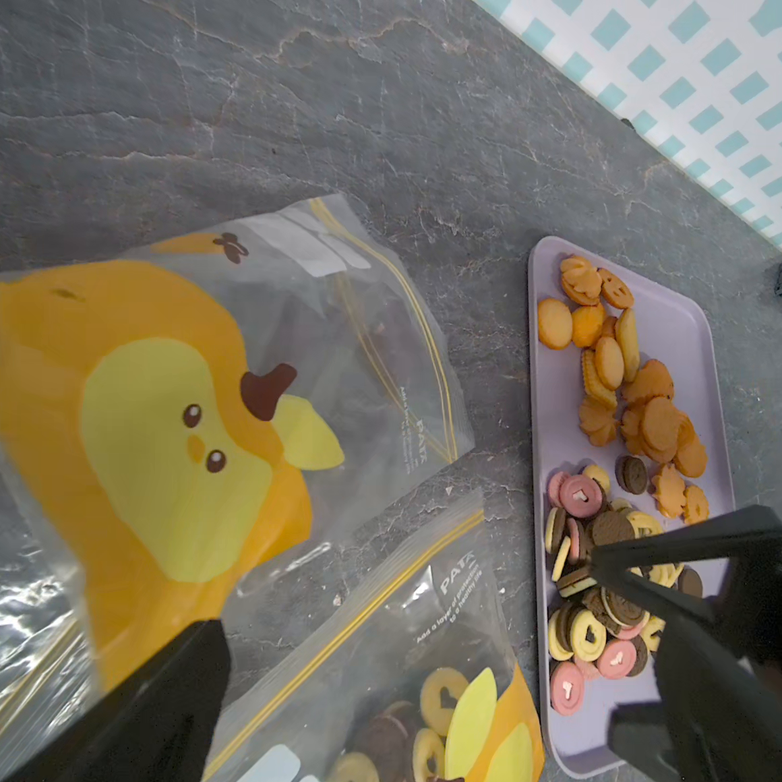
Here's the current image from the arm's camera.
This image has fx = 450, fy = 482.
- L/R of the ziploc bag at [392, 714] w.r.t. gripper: left
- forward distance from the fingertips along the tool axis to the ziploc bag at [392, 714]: 0.069 m
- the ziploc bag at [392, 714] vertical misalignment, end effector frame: 0.146 m down
